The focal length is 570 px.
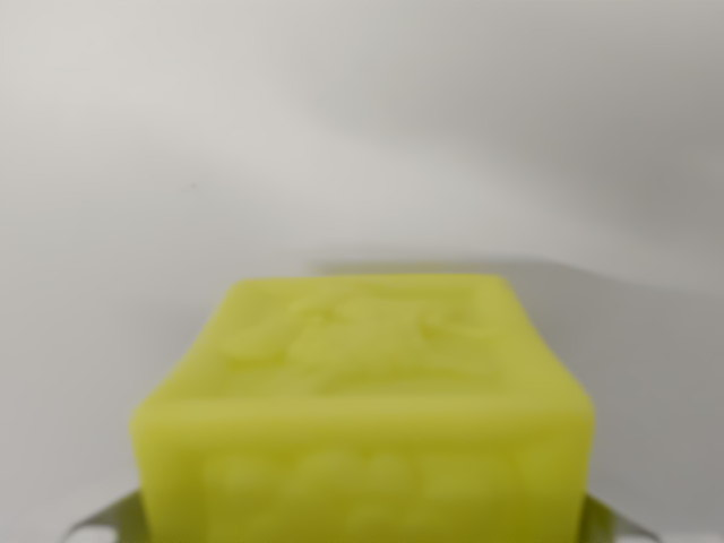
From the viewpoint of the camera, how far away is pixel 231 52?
0.398 feet

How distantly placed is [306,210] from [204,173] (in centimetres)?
2.4

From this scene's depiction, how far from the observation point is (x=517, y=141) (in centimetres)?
12.5

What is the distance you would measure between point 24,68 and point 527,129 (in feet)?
0.36

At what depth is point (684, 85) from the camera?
0.399ft

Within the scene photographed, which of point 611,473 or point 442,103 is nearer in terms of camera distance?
point 442,103

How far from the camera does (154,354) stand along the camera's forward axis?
0.462ft

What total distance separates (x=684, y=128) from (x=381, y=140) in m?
0.07

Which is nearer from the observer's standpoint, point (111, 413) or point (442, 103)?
point (442, 103)

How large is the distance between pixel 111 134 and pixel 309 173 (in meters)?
0.04

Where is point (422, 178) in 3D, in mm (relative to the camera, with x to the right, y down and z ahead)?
(12, -21, 128)

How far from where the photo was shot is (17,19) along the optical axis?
120 millimetres

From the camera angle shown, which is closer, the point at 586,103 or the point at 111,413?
the point at 586,103

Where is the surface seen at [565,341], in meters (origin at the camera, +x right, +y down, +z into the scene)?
(0.047, 0.016, 0.138)

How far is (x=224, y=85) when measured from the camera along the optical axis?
123mm

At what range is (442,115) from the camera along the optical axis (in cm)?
12.4

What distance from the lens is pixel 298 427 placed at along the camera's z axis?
79 mm

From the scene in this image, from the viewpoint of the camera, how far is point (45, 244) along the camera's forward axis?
13.3cm

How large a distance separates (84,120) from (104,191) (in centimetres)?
1.6

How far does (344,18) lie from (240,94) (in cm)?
2.7

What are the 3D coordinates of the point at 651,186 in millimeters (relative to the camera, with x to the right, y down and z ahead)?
(62, -19, 128)
